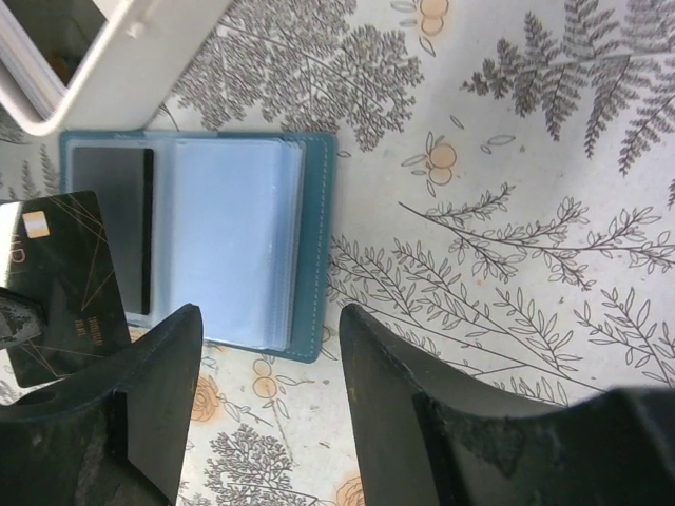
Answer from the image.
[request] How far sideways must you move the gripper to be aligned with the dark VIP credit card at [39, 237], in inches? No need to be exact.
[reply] Left 4 inches
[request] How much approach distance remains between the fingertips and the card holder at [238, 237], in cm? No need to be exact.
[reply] 6 centimetres
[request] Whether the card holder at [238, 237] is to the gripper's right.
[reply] No
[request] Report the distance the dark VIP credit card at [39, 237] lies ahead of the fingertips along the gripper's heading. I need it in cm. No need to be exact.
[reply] 5 centimetres
